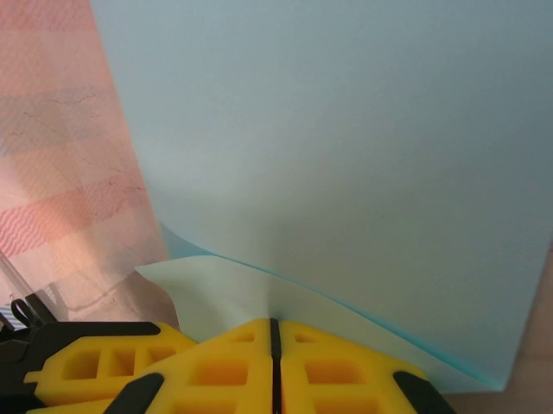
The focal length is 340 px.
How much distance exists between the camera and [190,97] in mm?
79

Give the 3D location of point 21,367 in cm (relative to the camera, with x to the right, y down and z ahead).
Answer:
(-7.4, 4.7, 9.9)

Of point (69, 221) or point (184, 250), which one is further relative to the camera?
point (69, 221)

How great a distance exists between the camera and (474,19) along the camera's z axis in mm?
40

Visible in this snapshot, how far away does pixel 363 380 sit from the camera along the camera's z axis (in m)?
0.062

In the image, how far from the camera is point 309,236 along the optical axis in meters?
0.071

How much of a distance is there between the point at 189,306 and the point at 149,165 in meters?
0.048

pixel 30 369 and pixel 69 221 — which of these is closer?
pixel 30 369

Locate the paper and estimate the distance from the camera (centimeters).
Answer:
(346, 147), 5.8 centimeters

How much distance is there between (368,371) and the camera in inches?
2.47

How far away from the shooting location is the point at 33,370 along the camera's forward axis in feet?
0.325

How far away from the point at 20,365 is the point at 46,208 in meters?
0.139

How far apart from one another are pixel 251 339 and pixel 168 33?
0.240ft

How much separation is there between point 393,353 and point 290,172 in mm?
41

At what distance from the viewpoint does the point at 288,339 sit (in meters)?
0.076

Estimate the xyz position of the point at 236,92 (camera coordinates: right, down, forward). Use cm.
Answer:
(-0.7, -2.4, 6.9)

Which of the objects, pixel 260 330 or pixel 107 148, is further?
pixel 107 148

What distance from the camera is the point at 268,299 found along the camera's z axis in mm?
87
